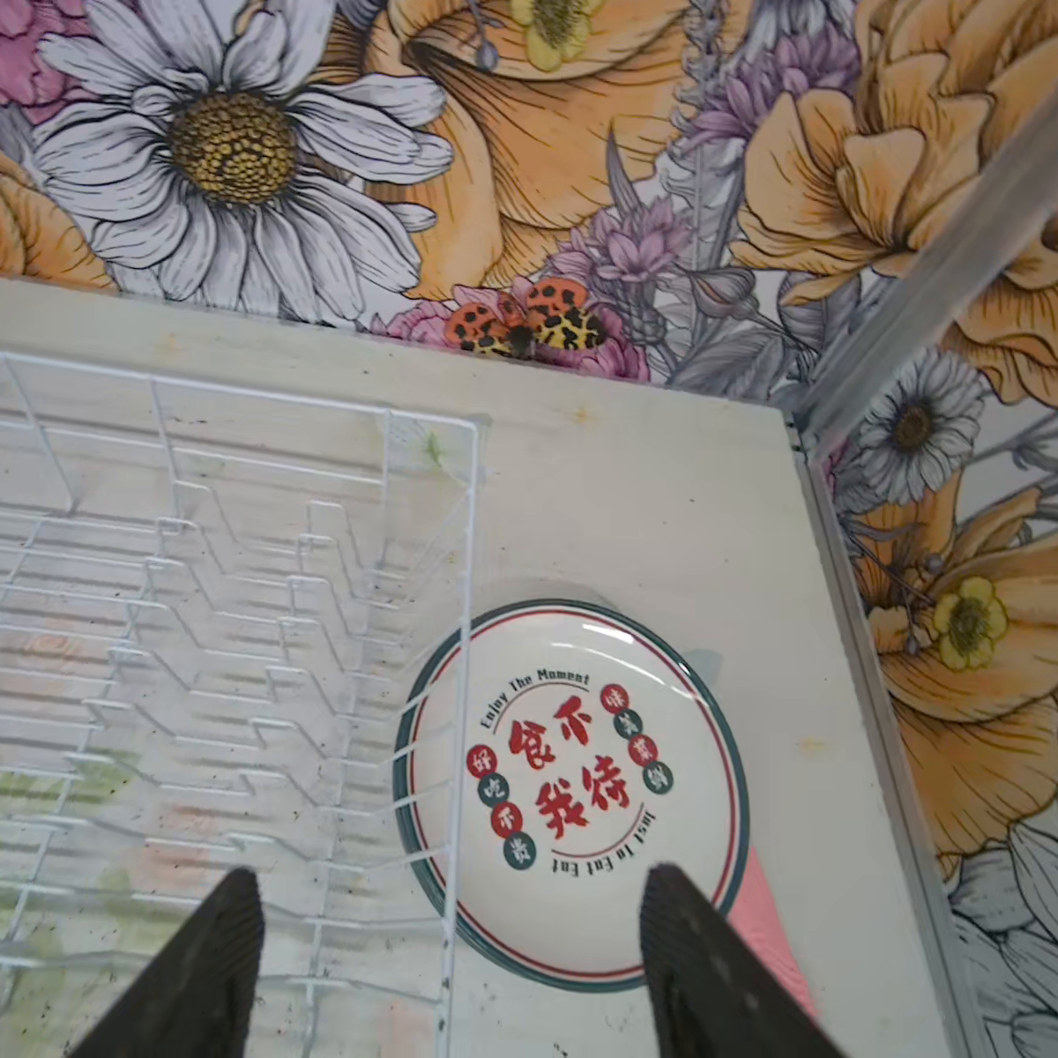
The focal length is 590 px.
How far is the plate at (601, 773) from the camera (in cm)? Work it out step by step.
True span: about 17.2 cm
Edge pixels: (461, 846), (725, 723)
Span in the image = sqrt((725 - 461)^2 + (846 - 723)^2) = 291 px
Distance from the camera = focal length * true span / span in the image = 590 * 17.2 / 291 = 34.9 cm
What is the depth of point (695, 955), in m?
0.071
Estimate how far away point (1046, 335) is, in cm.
40.4
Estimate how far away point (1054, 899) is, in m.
0.353
